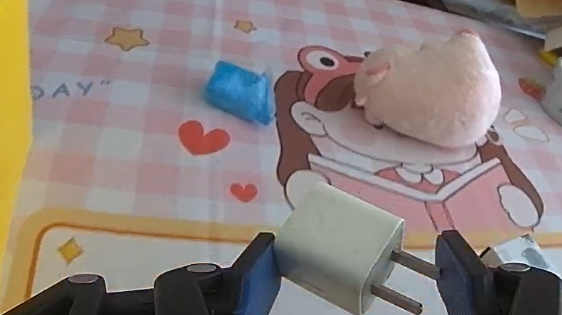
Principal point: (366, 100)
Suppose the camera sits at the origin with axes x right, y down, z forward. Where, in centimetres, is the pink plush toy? (5.3, -1.2, 38.0)
